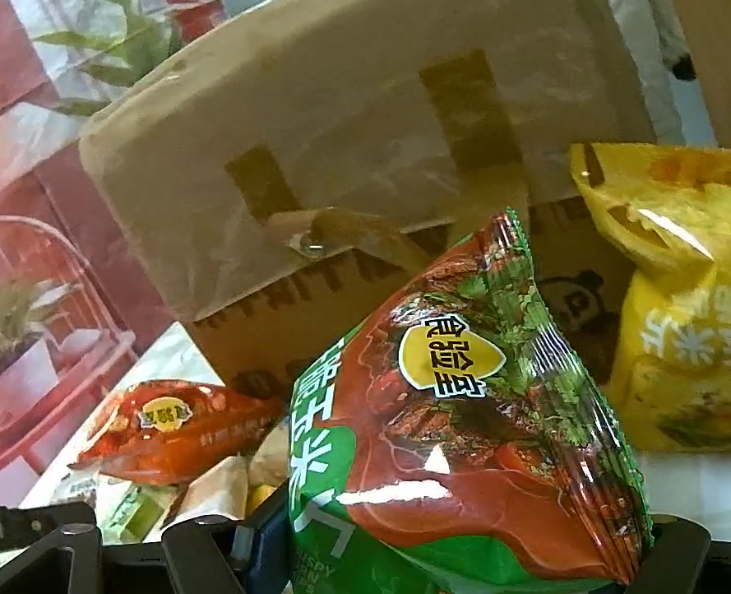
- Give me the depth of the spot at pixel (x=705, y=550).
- The spot at pixel (x=705, y=550) sits 3.0 inches from the camera.
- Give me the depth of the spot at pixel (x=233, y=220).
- The spot at pixel (x=233, y=220) sits 12.5 inches from the camera.
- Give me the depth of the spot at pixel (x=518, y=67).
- The spot at pixel (x=518, y=67) sits 8.8 inches from the camera.
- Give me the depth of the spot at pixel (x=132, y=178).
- The spot at pixel (x=132, y=178) sits 13.0 inches from the camera.
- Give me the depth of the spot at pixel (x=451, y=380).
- The spot at pixel (x=451, y=380) sits 4.3 inches from the camera.
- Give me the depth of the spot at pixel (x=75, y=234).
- The spot at pixel (x=75, y=234) sits 40.1 inches from the camera.
